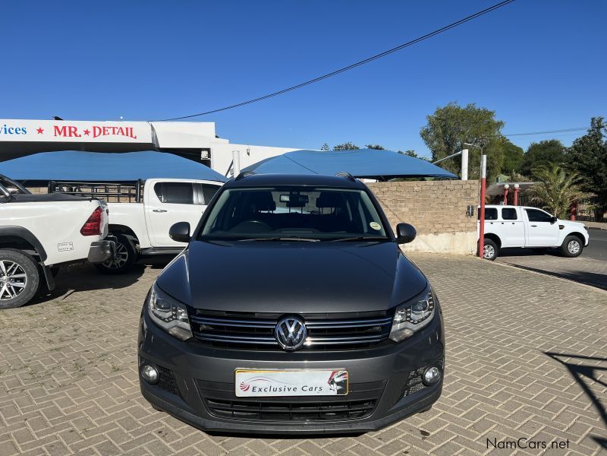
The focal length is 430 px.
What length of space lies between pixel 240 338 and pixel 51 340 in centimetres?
327

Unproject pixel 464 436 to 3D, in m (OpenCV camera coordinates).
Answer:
(1.06, 1.37, 2.83)

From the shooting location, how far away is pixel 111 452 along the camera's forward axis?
2.61m

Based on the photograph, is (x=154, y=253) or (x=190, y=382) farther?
(x=154, y=253)

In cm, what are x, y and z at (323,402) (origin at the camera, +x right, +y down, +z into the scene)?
(10, 90, 221)

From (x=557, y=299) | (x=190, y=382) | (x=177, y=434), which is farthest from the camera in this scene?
(x=557, y=299)

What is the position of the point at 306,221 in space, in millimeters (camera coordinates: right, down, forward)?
(29, -55, 3664)

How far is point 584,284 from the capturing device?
8258 mm

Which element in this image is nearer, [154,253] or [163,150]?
[154,253]

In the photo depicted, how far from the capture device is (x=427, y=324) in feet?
8.24

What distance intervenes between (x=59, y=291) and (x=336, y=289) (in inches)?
237

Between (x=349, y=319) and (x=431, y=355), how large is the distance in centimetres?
54

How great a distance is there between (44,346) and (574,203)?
28.7 meters

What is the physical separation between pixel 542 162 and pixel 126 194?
69.5m

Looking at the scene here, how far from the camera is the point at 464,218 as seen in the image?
1233cm

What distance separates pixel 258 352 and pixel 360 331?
56cm

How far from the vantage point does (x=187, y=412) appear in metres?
2.29

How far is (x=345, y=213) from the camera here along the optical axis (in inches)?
150

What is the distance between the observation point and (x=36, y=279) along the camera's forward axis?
5660 millimetres

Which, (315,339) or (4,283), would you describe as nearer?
(315,339)

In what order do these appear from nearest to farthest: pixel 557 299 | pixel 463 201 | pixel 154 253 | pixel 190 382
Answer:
1. pixel 190 382
2. pixel 557 299
3. pixel 154 253
4. pixel 463 201

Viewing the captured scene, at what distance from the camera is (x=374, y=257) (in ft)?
9.77

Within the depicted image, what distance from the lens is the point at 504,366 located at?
3.99 m
